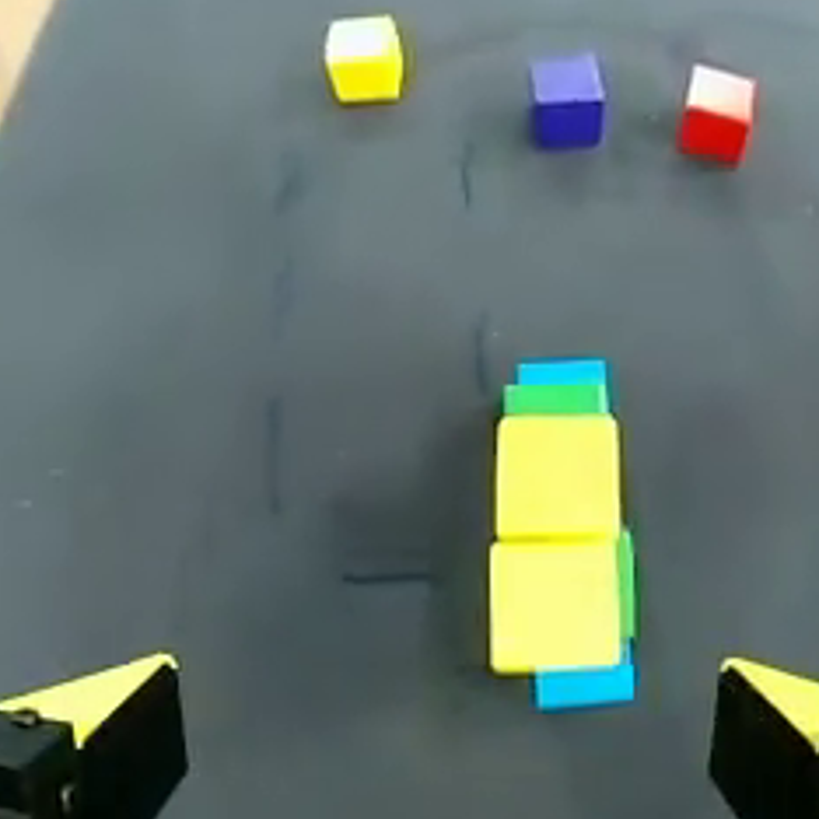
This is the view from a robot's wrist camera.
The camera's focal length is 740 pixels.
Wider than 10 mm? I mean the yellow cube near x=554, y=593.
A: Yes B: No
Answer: A
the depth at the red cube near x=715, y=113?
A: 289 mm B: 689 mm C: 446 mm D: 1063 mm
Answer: A
